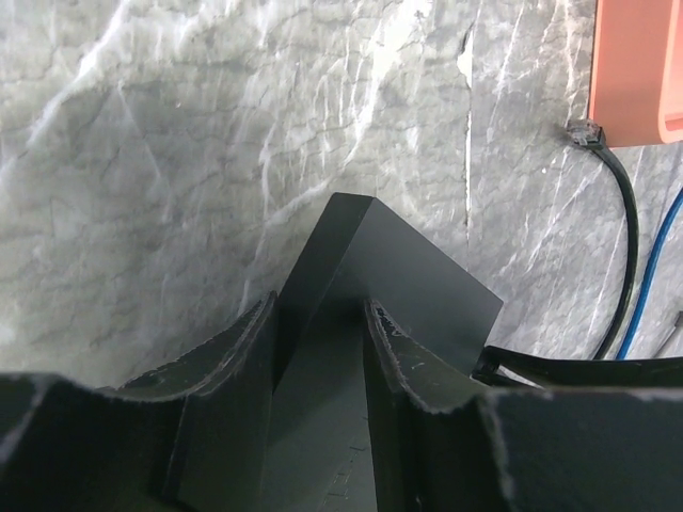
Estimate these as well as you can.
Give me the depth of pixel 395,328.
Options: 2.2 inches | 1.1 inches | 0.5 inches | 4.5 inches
4.5 inches
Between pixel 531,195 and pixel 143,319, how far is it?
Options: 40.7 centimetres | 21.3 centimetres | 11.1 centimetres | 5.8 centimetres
21.3 centimetres
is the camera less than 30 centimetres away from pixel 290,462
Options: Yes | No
Yes
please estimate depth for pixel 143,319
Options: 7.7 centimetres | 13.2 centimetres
13.2 centimetres
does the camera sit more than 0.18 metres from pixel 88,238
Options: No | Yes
No
